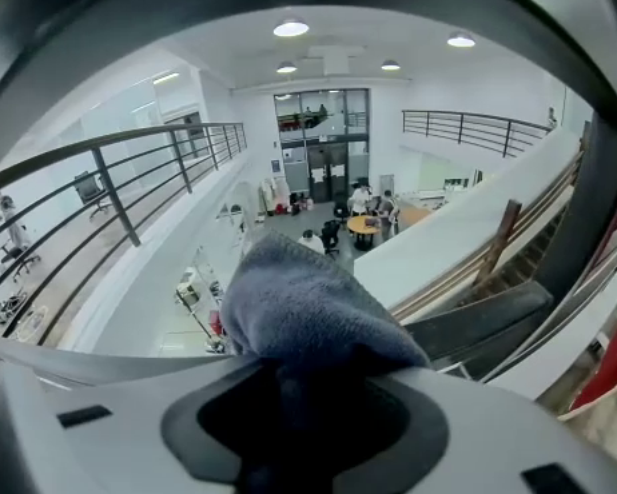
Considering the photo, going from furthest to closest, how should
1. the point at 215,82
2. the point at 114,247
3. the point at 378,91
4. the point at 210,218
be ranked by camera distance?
the point at 378,91 > the point at 215,82 > the point at 210,218 > the point at 114,247

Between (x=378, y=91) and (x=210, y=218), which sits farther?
(x=378, y=91)

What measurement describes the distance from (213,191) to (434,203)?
967.3cm

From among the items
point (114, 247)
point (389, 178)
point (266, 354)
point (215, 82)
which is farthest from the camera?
point (389, 178)

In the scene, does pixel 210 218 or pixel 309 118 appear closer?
pixel 210 218

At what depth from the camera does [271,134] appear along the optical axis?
7268 mm

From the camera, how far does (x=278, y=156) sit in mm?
7744

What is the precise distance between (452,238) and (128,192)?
21.603 feet

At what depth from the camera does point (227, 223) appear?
13.922 ft

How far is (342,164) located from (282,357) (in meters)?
9.36

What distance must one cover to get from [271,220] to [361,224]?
4034mm

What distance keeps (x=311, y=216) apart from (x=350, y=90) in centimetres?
547.1

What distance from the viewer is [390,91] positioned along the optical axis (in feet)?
22.05

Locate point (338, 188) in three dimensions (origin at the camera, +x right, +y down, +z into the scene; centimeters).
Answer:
(138.2, -267.0, 909.0)

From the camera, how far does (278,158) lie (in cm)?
775.8

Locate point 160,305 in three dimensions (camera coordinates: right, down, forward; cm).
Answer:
(-117.3, 45.9, 135.8)

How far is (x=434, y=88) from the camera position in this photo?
508.8 cm

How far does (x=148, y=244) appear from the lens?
4.838ft

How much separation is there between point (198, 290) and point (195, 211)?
306.1 cm

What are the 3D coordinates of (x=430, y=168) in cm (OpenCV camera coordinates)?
(583.8, -374.9, 858.3)

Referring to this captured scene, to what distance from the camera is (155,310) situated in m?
1.28

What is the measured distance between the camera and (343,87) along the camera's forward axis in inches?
258.72

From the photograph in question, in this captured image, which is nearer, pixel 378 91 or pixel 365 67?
pixel 365 67
